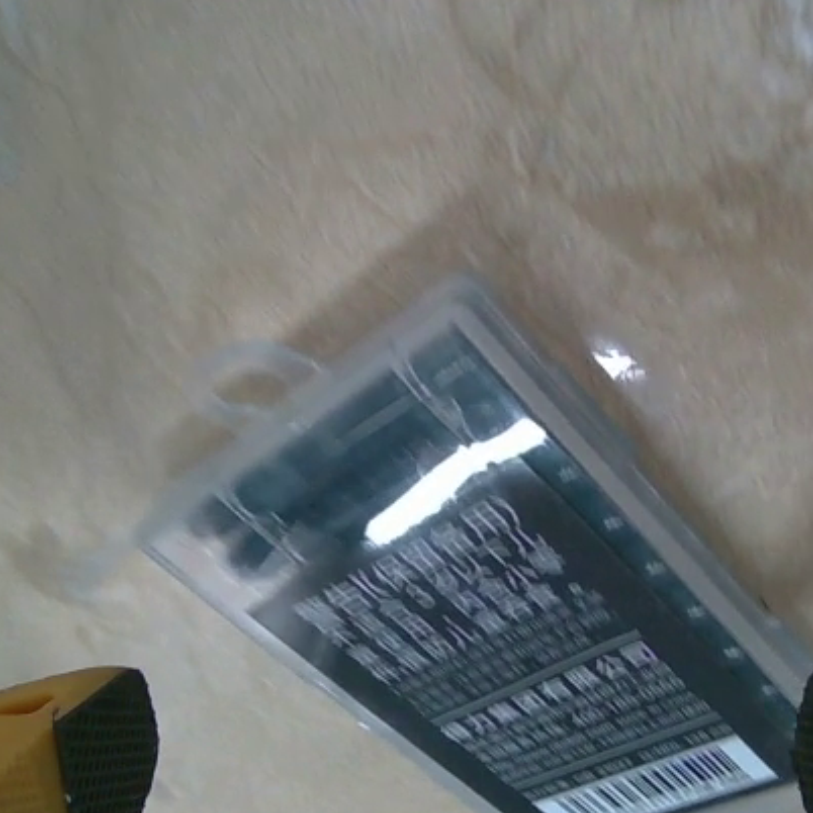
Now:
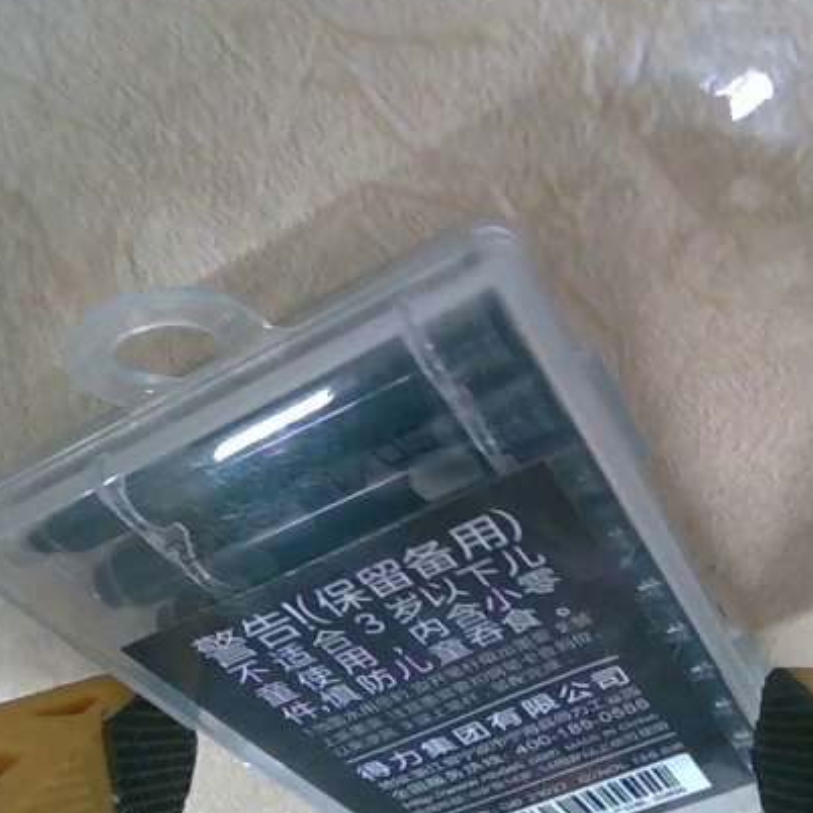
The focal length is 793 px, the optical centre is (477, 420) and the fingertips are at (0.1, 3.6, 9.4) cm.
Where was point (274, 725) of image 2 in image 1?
[368, 684]
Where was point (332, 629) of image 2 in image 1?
[391, 599]
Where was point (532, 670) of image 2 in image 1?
[565, 643]
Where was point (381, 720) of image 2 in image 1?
[450, 684]
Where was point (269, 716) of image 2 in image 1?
[363, 676]
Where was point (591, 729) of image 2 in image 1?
[636, 704]
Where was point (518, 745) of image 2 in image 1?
[573, 716]
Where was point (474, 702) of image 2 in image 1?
[523, 671]
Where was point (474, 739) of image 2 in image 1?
[532, 707]
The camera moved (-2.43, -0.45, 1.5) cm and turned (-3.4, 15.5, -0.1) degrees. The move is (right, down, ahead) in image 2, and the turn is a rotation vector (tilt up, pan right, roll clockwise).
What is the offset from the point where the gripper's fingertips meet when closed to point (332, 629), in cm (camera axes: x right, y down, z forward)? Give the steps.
Same point in image 1: (391, 599)
Lens distortion: small
With the camera's turn undone = (391, 599) rotated by (3.4, -15.5, 0.1) degrees = (164, 560)
Parallax in x = 164 - 332 = -168 px
Pixels from centre = 164 - 477 = -313 px
Depth = (focal length * move right - pixels from centre * move ahead) / parallax = (793 * (-2.43) - (-313) * 1.5) / (-168) = (-1926.99 - (-469.5)) / (-168) = -1457.49 / (-168) = 8.7 cm
Right of the camera = (x - centre x) * depth / focal length = (332 - 477) * 8.7 / 793 = -1.6 cm
Down from the camera = (y - centre y) * depth / focal length = (629 - 420) * 8.7 / 793 = 2.3 cm
From the fingertips = (right, down, depth) - fingertips = (-1.6, 2.3, 8.7) - (0.1, 3.6, 9.4) = (-1.7, -1.3, -0.7) cm
Between the fingers? maybe
